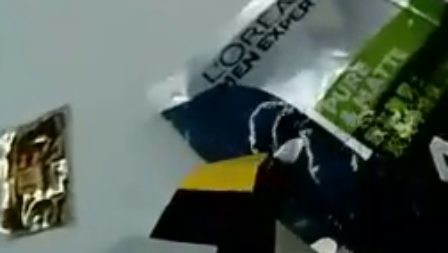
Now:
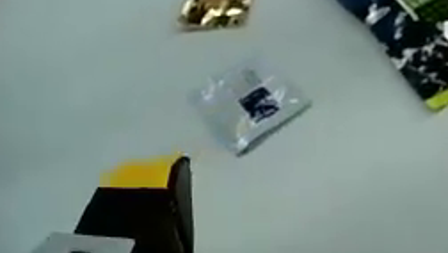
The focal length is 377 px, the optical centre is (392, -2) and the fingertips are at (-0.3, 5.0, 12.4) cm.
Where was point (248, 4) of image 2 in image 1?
[65, 173]
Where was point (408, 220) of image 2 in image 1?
out of view
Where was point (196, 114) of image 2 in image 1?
out of view
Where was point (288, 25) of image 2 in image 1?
[132, 213]
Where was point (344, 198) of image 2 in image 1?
out of view
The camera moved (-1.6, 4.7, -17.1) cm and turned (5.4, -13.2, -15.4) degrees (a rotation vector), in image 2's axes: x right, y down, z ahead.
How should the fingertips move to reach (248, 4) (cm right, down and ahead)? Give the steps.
Match in image 1: (65, 173)
Lens distortion: too large to triangulate
Depth ~ 30.5 cm
Right of the camera ~ -12.4 cm
Down from the camera ~ 0.5 cm
From the fingertips = (right, down, depth) - fingertips = (-12.4, 0.5, 30.5) - (-0.3, 5.0, 12.4) = (-12.1, -4.5, 18.1) cm
Between the fingers? no
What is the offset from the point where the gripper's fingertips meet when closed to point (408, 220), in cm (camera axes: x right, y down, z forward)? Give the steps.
Match in image 1: out of view, so can't triangulate
Depth ~ 18.1 cm
Right of the camera ~ 0.8 cm
Down from the camera ~ 12.1 cm
From the fingertips = (right, down, depth) - fingertips = (0.8, 12.1, 18.1) - (-0.3, 5.0, 12.4) = (1.1, 7.1, 5.7) cm
Between the fingers? no
